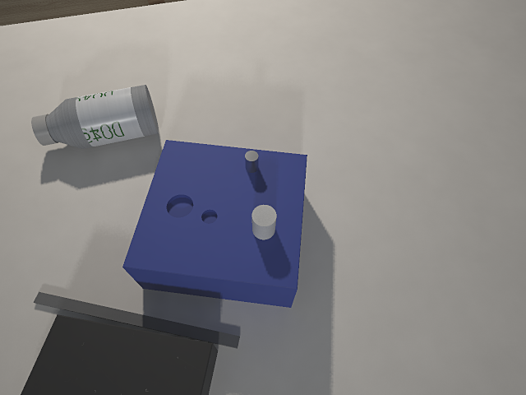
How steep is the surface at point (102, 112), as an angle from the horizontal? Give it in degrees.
33 degrees

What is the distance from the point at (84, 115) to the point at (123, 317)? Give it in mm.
195 mm

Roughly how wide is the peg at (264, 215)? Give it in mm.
18 mm

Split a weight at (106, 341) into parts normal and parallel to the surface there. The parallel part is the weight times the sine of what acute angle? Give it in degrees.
0 degrees

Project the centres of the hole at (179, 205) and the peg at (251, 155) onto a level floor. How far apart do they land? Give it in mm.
69 mm

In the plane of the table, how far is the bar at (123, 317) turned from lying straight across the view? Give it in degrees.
12 degrees

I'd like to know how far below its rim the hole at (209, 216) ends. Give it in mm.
4 mm

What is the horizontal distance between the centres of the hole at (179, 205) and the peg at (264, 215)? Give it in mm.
71 mm

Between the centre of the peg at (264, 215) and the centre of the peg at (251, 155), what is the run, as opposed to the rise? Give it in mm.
60 mm

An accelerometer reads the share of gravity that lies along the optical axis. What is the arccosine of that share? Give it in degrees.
31 degrees

